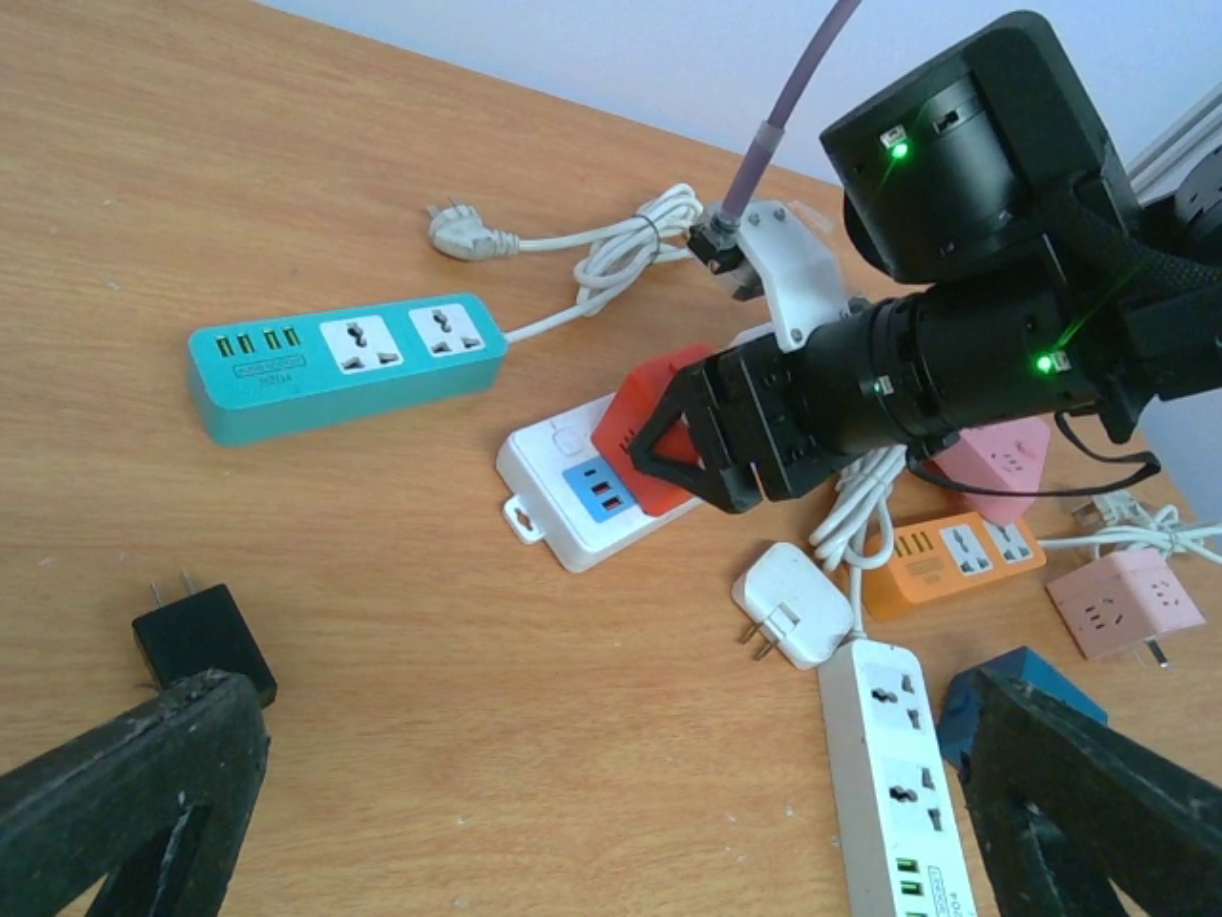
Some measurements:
**If the photo were cut vertically halfway between the teal USB socket and the white corded plug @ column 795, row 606, would the teal USB socket be on the left or right piece? Answer in JSON.**
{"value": "left"}

**Which would a vertical shutter slit moving right-to-left across the frame expose last, the white corded plug or the teal USB socket? Answer in JSON.**
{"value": "the teal USB socket"}

